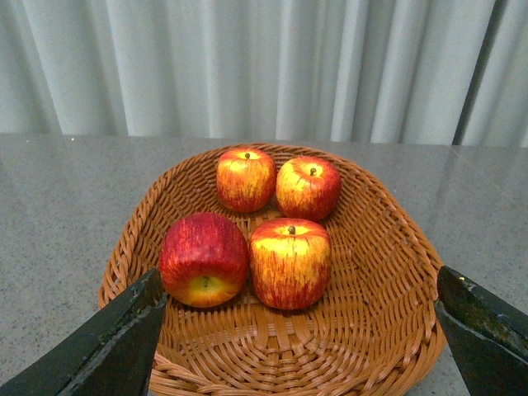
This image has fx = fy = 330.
[request] Looking at the picture, what's the actual width of the red apple at <246, 171>? Tell me briefly.
[reply] I'd estimate 65 mm.
[request] How far off is the red apple at <246, 171> from whoever took this picture? Tell me briefly.
[reply] The red apple at <246, 171> sits about 357 mm away.
